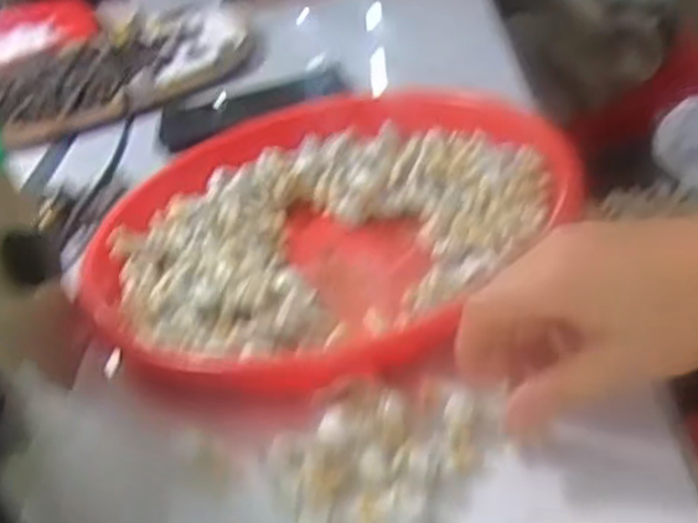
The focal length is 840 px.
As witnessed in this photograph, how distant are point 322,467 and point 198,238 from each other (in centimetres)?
21.2

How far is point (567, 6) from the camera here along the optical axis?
1.25 meters

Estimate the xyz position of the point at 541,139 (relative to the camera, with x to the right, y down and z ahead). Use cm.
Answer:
(12.0, -7.6, 52.5)

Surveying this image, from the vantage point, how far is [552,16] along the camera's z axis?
4.127 ft

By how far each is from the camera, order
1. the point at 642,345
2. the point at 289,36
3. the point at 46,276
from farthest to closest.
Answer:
1. the point at 289,36
2. the point at 46,276
3. the point at 642,345

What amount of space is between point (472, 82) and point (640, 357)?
2.968 feet

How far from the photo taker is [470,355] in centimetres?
35.0

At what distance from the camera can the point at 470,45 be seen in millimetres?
1106

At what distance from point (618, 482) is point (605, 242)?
0.10m

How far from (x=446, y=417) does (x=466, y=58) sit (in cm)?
84.1

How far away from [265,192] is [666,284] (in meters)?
0.30

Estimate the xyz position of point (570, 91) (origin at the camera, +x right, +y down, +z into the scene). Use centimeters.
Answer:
(32.9, -25.3, 124.5)

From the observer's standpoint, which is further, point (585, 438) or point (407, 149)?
point (407, 149)

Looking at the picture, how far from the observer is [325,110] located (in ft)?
2.10

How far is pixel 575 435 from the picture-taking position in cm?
35.6

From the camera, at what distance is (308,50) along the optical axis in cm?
113.4

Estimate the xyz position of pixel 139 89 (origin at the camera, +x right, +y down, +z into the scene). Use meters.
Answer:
(-0.199, -0.163, 0.803)

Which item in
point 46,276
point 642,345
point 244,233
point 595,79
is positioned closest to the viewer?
point 642,345

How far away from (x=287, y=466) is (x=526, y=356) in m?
0.12

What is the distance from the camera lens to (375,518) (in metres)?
0.34

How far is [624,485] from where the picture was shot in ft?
1.09

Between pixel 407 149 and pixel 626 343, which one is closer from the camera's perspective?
pixel 626 343
